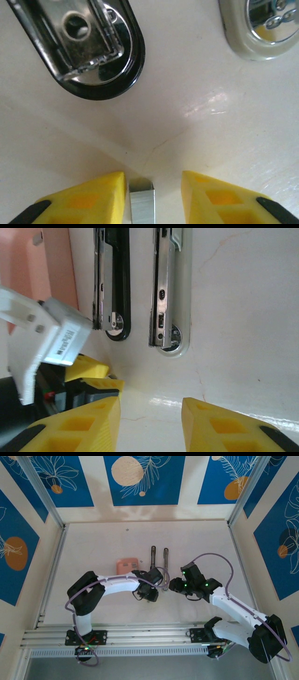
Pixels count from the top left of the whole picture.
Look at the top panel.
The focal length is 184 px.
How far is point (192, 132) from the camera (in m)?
0.091
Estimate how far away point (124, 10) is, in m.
0.065
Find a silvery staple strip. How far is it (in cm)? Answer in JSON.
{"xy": [141, 205], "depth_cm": 9.5}
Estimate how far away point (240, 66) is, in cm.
8.5
